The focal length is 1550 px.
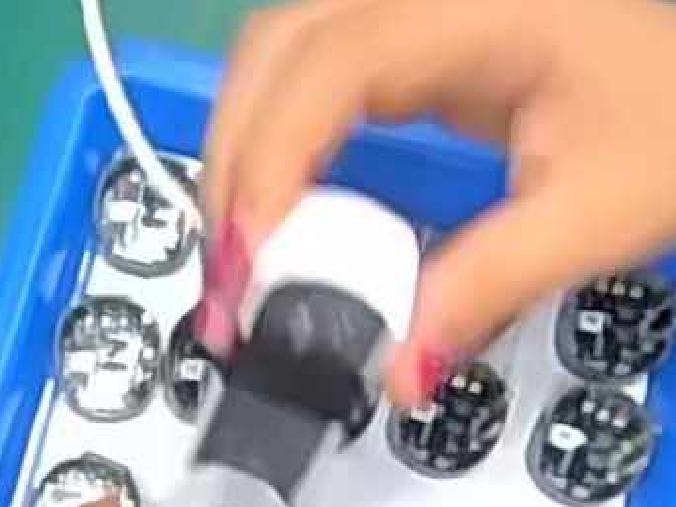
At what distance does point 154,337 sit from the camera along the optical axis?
1.199 ft

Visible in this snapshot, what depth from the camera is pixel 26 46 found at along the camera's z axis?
38.9cm

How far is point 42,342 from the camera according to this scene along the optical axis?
0.371m

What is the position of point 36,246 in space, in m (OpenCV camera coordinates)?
(-0.075, -0.002, 0.380)

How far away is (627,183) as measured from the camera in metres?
0.300

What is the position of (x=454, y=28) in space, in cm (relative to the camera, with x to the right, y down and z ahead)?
(2.0, -3.9, 28.1)

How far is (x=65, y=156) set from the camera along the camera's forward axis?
38.2 centimetres

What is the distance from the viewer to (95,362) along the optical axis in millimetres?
361

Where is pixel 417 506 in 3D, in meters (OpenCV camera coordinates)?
(0.019, 0.060, 0.372)

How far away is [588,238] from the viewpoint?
298 millimetres

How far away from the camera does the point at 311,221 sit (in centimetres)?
27.6

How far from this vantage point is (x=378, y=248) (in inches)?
10.89
